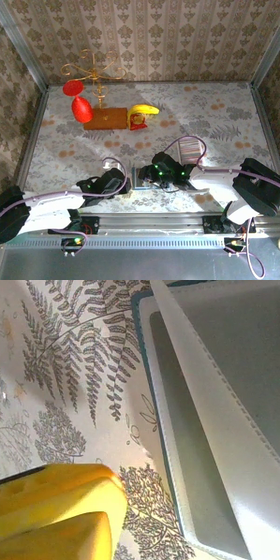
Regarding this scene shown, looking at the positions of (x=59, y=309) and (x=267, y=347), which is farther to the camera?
(x=59, y=309)

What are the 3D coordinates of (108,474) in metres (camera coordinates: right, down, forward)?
(-0.012, 0.023, 0.160)

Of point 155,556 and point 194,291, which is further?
point 155,556

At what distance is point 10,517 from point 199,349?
95mm

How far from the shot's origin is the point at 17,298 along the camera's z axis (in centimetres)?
23.0

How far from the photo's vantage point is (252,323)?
0.093m

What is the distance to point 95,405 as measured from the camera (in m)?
0.194

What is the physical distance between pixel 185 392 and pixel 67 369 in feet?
0.340

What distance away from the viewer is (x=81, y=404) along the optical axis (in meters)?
0.205

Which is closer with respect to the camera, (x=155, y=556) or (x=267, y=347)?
(x=267, y=347)

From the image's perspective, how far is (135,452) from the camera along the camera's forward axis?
17.8 centimetres

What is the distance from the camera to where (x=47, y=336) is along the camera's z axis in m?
0.214

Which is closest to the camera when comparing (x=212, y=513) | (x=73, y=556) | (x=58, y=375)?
(x=73, y=556)

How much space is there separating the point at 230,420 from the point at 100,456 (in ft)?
0.394

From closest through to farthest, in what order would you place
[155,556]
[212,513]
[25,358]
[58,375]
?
[212,513] → [155,556] → [58,375] → [25,358]

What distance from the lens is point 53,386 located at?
0.742 feet

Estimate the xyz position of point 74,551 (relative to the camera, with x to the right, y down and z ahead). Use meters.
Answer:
(-0.012, 0.025, 0.075)

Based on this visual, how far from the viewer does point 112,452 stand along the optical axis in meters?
0.195

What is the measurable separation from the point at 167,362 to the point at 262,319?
0.039m

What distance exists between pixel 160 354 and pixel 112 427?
0.073m

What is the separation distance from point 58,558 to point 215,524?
0.253 ft

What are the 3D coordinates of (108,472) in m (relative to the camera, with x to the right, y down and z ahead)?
(-0.013, 0.022, 0.162)

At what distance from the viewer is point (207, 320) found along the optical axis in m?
0.105
